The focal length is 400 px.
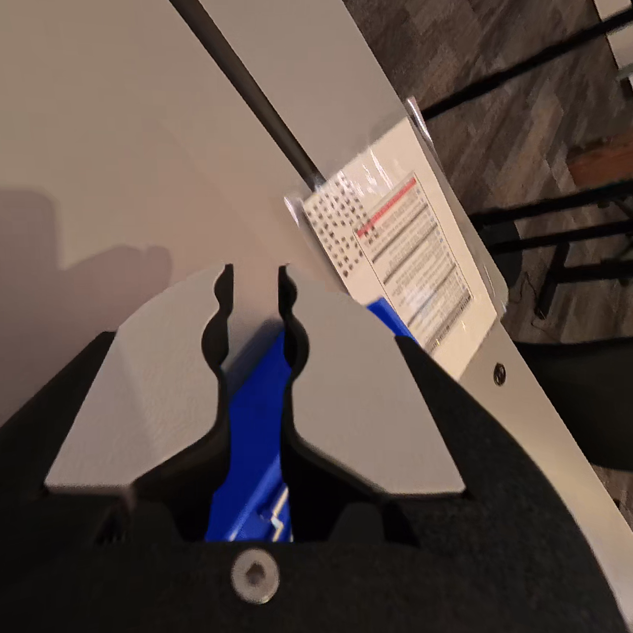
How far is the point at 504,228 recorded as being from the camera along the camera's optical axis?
1934mm

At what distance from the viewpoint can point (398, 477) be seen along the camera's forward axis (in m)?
0.068

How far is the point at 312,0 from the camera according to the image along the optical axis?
0.369m

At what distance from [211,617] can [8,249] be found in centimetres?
25.0

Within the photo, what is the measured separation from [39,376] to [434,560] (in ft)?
0.817

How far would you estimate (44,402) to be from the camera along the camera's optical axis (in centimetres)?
6.9

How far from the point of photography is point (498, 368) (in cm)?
64.4

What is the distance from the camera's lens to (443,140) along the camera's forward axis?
180.0 centimetres

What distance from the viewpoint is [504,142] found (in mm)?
2162

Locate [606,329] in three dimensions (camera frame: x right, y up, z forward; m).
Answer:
(1.837, -0.067, 2.949)

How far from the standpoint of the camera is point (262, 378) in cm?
29.5

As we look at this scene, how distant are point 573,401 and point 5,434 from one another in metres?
1.082

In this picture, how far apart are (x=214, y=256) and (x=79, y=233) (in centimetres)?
9.8

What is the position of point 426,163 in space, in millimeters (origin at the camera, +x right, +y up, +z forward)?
(120, 180, 482)

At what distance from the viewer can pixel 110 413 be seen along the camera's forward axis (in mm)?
69

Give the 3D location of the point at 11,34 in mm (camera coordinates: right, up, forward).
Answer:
(-187, 172, 209)

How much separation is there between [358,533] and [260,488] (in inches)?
6.35
